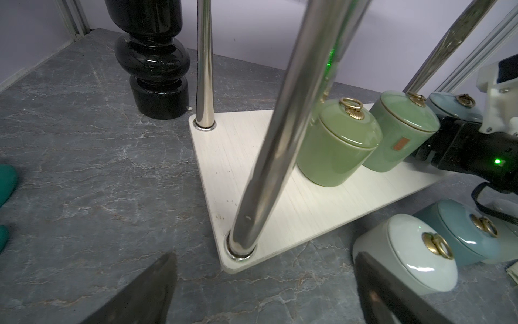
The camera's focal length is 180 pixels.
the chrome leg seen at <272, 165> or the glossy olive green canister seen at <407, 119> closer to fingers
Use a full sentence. Of the two candidates, the chrome leg seen at <272, 165> and the glossy olive green canister seen at <407, 119>, the one nearest the TCP is the chrome leg.
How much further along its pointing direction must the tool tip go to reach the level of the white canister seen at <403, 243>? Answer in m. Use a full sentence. Counting only the direction the gripper points, the white canister seen at <403, 243> is ahead of the jaw tips by 0.068 metres.
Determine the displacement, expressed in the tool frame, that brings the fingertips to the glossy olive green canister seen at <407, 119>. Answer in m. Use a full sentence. The hand-frame displacement from the fingertips to the glossy olive green canister seen at <407, 119> is 0.177 metres right, 0.029 metres up and 0.154 metres forward.
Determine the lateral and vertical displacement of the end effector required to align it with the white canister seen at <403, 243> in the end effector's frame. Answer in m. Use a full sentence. The sideways and vertical offset from the gripper's axis to the white canister seen at <403, 243> is 0.146 metres right and 0.068 metres down.
